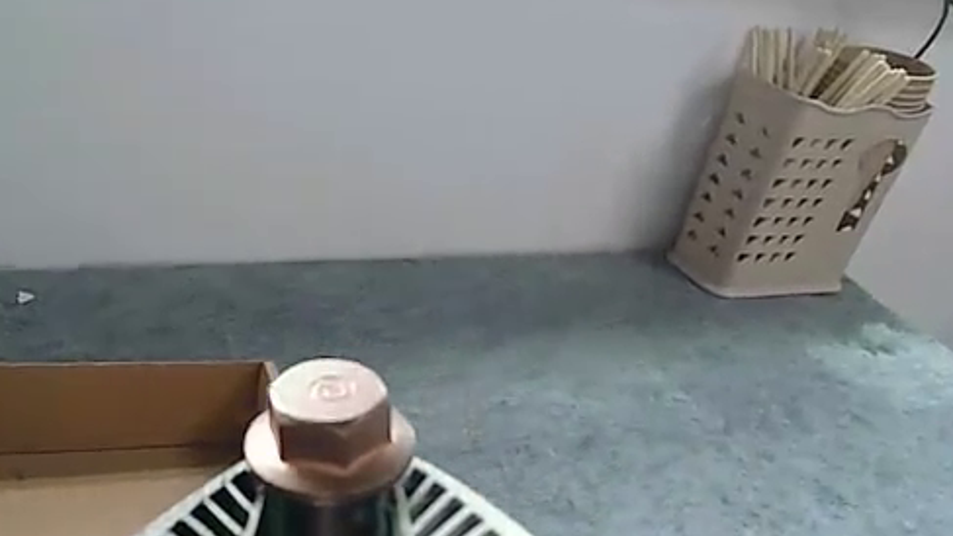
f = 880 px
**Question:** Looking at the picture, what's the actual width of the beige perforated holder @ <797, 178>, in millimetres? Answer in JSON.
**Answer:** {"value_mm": 141}

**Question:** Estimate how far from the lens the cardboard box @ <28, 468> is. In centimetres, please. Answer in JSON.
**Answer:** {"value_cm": 39.0}

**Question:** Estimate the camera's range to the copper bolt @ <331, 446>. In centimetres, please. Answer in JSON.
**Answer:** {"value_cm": 11.4}

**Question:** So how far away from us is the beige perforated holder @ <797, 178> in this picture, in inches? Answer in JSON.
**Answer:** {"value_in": 25.1}

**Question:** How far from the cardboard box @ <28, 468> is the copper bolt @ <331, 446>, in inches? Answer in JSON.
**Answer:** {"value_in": 12.4}

